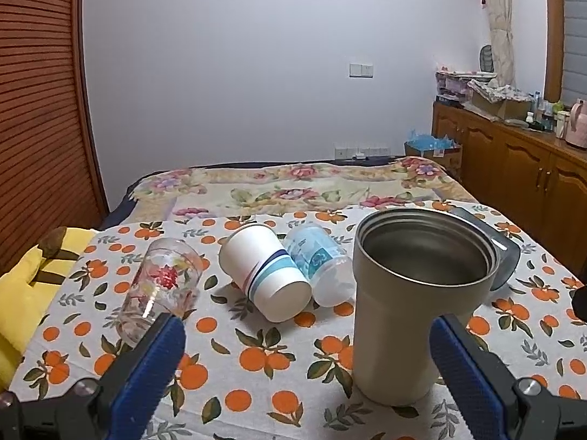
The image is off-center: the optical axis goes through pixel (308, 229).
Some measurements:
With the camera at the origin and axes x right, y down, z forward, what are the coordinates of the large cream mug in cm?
(8.0, 2.7, 22.8)
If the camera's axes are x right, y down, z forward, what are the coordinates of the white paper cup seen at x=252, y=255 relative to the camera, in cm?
(-5.3, 2.8, 30.9)
